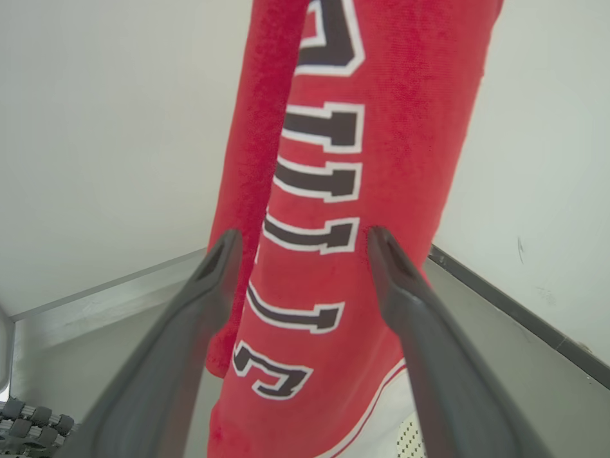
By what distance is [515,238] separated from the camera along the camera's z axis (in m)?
0.729

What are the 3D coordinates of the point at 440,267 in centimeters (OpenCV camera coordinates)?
(38.5, 10.8, 93.1)

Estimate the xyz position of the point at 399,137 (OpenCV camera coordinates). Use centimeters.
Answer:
(3.1, -3.1, 10.8)

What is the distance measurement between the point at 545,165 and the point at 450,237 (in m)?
0.286

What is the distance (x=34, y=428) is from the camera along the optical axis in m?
0.346

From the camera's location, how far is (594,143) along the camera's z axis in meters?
0.568

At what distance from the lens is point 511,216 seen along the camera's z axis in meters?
0.724

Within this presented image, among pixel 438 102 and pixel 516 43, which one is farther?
pixel 516 43

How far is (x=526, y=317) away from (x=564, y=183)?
0.327 metres

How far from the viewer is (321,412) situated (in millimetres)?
149

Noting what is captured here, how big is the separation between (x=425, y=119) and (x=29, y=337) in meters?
0.865

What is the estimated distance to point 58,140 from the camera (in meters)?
0.499

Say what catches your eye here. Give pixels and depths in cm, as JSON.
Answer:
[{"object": "jersey", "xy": [385, 126], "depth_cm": 10.5}]

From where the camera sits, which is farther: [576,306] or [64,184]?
[576,306]

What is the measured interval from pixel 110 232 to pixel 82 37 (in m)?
0.350

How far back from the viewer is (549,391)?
687 mm

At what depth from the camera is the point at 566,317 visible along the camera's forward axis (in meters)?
0.688
